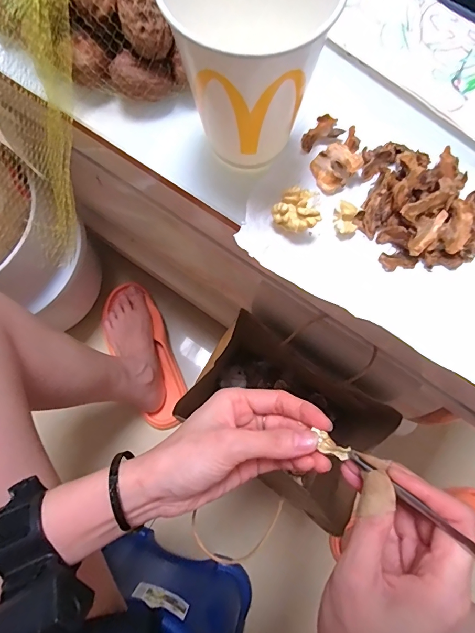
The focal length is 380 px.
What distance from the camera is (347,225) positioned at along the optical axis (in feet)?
0.78

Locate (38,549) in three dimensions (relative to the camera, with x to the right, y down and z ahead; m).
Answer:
(-0.126, 0.148, 0.244)

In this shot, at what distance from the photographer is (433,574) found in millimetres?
189

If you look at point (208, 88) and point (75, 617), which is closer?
point (208, 88)

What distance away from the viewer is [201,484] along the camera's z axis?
0.787 ft

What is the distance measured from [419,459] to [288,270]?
591 mm

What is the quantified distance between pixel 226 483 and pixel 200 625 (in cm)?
36.5

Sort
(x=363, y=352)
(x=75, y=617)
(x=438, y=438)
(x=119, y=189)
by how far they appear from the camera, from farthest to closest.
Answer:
(x=438, y=438)
(x=119, y=189)
(x=363, y=352)
(x=75, y=617)

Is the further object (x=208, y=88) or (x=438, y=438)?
(x=438, y=438)

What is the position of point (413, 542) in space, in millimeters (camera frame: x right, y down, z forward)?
(103, 132, 225)

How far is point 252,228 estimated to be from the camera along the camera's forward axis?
9.53 inches

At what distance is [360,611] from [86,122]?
0.34 metres

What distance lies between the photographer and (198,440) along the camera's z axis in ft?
0.81

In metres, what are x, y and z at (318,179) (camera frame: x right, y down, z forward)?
(0.053, -0.090, 0.252)

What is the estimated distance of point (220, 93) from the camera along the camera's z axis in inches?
7.53

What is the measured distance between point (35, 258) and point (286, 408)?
38.1 centimetres

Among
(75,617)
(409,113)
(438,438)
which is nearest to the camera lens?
(75,617)

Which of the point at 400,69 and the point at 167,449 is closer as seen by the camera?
the point at 167,449

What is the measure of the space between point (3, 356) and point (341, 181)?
29.0 cm

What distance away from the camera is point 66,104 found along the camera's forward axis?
270 millimetres

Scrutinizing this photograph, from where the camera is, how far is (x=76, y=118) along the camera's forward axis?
0.896ft

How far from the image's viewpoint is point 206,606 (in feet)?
1.82

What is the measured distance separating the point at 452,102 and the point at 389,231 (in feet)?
0.37
